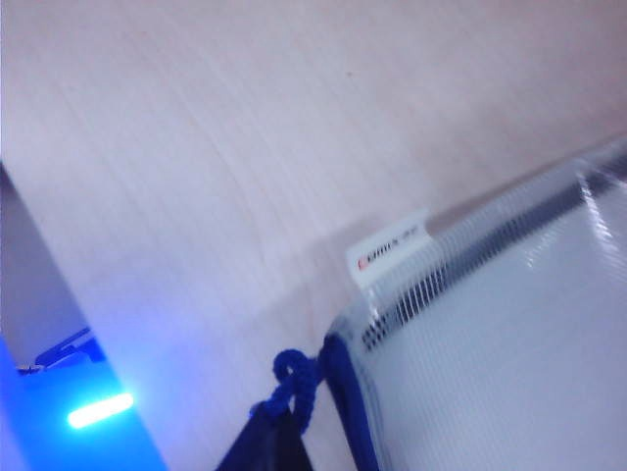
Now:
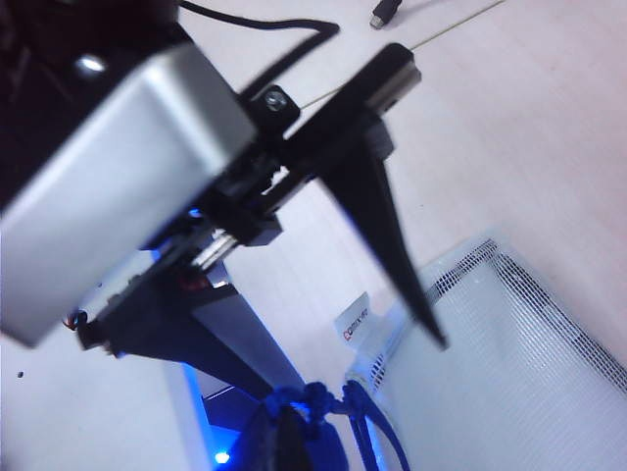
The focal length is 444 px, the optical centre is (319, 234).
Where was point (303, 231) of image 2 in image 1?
[140, 132]
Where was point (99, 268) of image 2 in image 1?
moved
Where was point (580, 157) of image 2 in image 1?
out of view
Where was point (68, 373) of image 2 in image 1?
out of view
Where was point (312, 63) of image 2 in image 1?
out of view
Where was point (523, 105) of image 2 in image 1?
out of view
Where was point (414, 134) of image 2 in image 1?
out of view
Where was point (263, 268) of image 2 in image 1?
[79, 203]
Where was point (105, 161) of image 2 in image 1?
out of view
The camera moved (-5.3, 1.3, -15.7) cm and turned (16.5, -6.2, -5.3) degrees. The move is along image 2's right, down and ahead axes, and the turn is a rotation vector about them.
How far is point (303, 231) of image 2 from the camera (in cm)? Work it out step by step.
In image 1: (140, 132)
Lens distortion: small
Without the rotation = (140, 132) rotated by (-16.5, 6.2, 5.3) degrees = (202, 250)
Shift in x = 202 - 303 = -101 px
Pixels from centre = 202 - 319 = -117 px
Depth = (focal length · move right - pixels from centre · move ahead) / shift = (444 · (-5.3) - (-117) · (-15.7)) / (-101) = (-2353.2 - 1836.9) / (-101) = -4190.1 / (-101) = 41.5 cm
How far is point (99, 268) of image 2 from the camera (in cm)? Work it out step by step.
In image 1: it moved, so can't triangulate
Depth ≈ 9.0 cm
